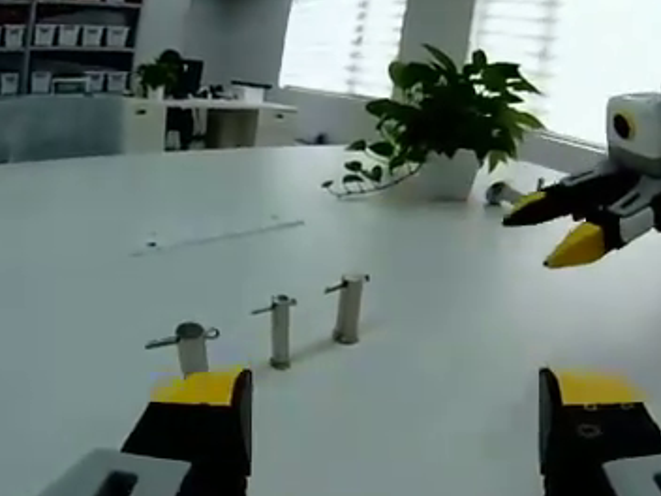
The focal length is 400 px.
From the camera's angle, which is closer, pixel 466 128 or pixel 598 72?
pixel 466 128

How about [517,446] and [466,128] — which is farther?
[466,128]

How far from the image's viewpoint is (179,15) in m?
4.359

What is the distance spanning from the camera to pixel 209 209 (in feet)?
2.141

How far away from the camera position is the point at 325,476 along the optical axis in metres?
0.221

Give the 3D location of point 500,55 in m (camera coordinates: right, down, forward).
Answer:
(1.100, -1.261, 2.213)

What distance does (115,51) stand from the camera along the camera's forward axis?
400.9 cm

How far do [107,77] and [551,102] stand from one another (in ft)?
15.767

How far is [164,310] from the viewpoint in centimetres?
36.7

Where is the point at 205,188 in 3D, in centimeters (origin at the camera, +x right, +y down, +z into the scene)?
(-25.1, -11.1, 75.9)

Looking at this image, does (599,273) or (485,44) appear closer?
(599,273)

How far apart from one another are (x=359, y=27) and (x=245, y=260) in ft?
10.962

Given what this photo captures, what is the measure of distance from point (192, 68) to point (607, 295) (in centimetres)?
370.6

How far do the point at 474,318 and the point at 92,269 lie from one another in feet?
1.443

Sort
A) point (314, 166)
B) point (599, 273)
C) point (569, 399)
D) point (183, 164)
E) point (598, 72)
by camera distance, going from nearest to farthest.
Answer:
point (569, 399) → point (599, 273) → point (183, 164) → point (314, 166) → point (598, 72)

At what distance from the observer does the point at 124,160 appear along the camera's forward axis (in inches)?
35.09

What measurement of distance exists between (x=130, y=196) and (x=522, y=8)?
254.6cm

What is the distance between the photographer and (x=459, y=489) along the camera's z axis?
211mm

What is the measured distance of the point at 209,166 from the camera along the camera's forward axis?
0.936 m

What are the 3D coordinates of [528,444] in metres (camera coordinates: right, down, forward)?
(0.138, 0.151, 0.242)

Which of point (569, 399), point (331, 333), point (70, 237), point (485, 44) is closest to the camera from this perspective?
point (569, 399)

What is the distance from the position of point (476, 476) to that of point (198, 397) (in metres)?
0.209

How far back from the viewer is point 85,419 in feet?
0.731
